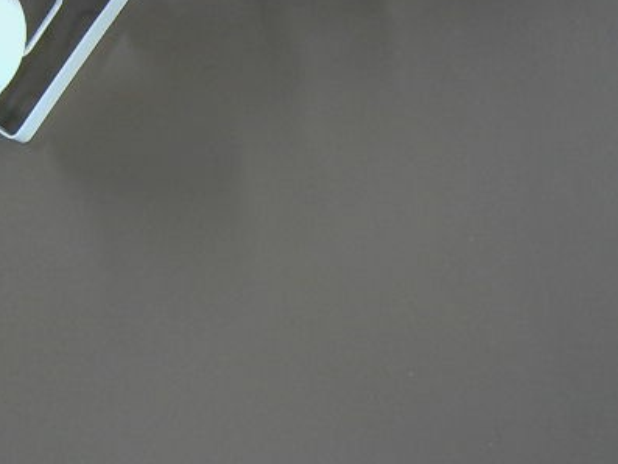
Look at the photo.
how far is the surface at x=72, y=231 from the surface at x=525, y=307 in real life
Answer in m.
The distance is about 0.265 meters.
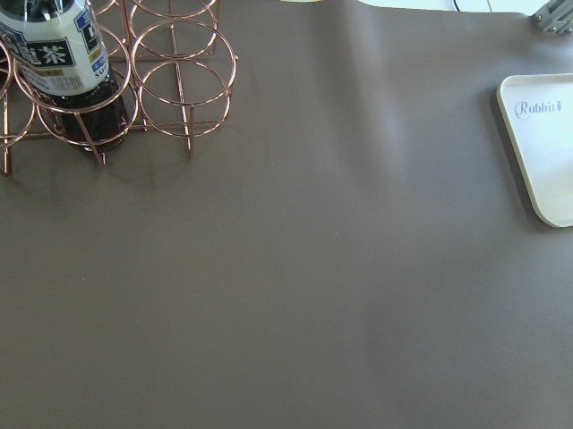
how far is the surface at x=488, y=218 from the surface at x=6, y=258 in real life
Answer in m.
The distance is about 0.532 meters.
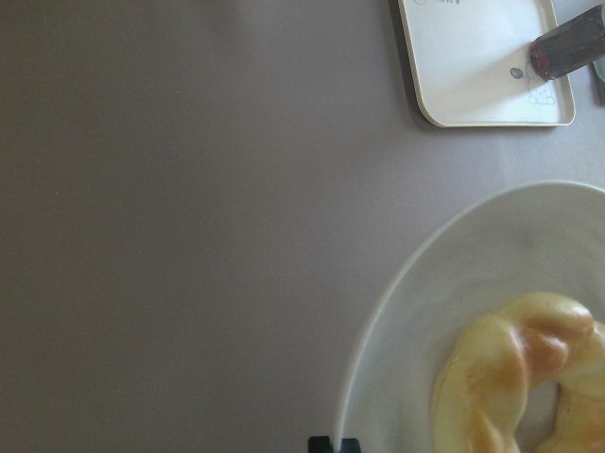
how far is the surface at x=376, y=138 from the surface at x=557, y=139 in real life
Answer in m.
The distance is about 0.327 meters.
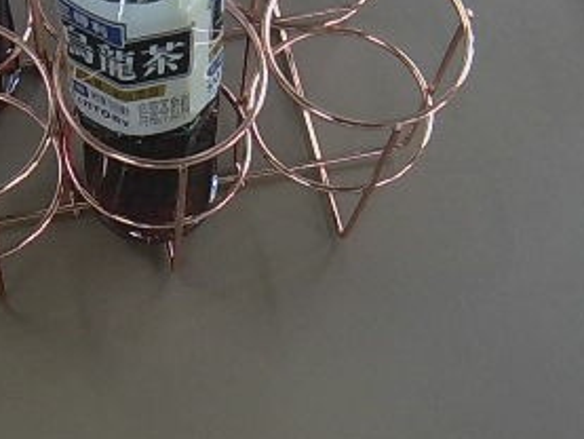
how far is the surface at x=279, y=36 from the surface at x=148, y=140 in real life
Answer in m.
The distance is about 0.177 meters.
